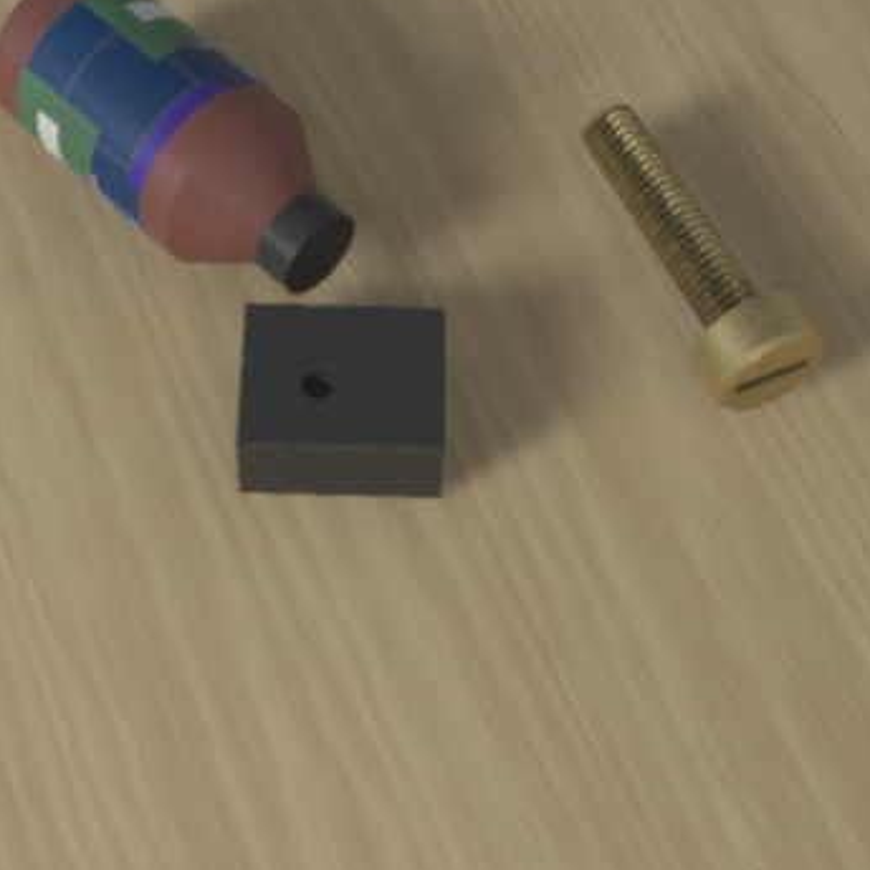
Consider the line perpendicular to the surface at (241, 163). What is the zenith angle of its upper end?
36°

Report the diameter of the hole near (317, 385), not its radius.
10 mm

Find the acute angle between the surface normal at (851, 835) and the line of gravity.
0°

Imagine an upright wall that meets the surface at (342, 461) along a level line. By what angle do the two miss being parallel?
0°

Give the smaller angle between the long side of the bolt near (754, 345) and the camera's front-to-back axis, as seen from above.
29°

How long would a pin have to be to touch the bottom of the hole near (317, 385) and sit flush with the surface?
5 mm

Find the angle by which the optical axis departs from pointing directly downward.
31°

